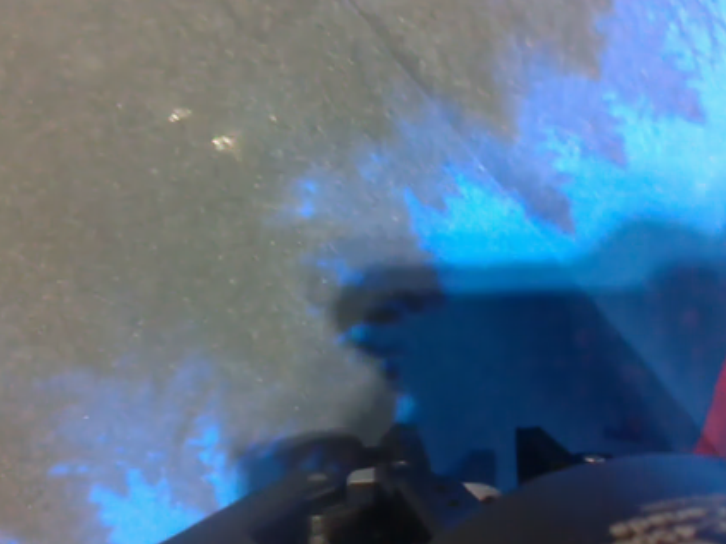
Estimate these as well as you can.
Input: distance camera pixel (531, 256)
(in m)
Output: Somewhere near 0.225 m.
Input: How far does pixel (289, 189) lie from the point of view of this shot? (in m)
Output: Around 0.218 m.
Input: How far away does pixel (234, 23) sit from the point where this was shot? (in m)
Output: About 0.213 m.
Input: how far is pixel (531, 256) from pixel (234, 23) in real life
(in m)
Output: Best guess: 0.106 m.
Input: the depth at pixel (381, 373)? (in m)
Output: 0.224 m from the camera.
